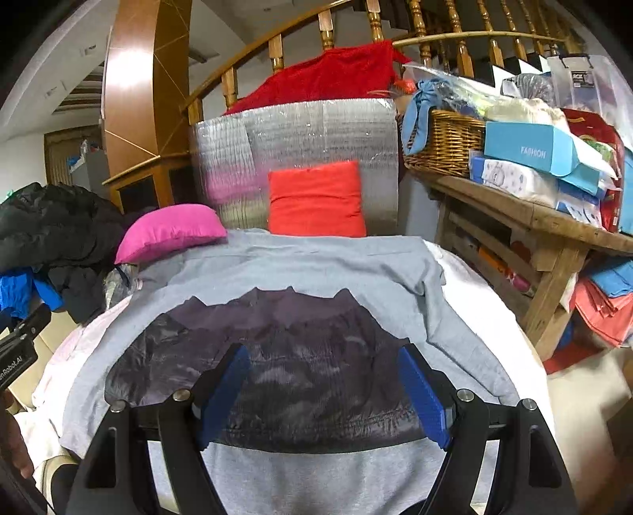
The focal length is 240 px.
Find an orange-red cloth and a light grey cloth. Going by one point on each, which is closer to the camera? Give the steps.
Orange-red cloth: pixel (317, 201), depth ~ 96.2 cm
Light grey cloth: pixel (392, 276), depth ~ 58.5 cm
Compare the depths: 58.5 < 96.2
Closer to the camera: light grey cloth
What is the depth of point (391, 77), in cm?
75.5
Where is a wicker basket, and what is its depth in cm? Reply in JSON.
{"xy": [453, 134], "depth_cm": 54.7}
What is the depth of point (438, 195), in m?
1.013
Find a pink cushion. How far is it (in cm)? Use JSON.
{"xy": [168, 229], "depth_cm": 65.1}
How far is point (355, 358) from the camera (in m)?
0.335
